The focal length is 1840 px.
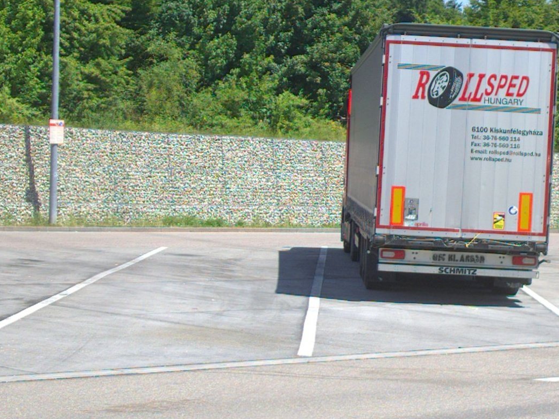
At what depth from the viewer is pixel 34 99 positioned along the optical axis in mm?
50375

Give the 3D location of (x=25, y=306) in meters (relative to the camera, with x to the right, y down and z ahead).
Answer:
(-3.21, 1.21, 23.40)

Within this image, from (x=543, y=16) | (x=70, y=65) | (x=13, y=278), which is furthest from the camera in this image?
(x=543, y=16)

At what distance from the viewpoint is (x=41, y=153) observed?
48.7 metres

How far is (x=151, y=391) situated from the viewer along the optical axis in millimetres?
15064

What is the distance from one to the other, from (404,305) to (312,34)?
34655mm

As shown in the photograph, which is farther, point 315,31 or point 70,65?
point 315,31

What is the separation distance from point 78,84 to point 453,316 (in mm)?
29273

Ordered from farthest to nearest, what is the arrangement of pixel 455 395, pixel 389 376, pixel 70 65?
pixel 70 65 > pixel 389 376 > pixel 455 395

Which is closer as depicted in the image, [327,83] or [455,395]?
[455,395]

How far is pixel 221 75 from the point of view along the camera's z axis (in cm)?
5699

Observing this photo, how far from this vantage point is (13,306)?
76.6ft

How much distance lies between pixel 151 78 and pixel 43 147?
6440mm

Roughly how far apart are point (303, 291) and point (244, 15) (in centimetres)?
3079

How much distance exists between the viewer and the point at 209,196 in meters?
52.4

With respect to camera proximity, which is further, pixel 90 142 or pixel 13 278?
pixel 90 142

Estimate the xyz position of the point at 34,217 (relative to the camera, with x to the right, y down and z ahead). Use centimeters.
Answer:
(-634, 20, 4808)

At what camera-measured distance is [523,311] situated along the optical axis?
1016 inches

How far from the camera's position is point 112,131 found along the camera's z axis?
50417 millimetres

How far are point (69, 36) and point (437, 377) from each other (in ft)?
123

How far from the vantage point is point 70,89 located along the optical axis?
171 feet

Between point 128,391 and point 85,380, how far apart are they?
161cm

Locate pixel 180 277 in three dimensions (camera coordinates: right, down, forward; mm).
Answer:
(-1592, 1093, 29696)
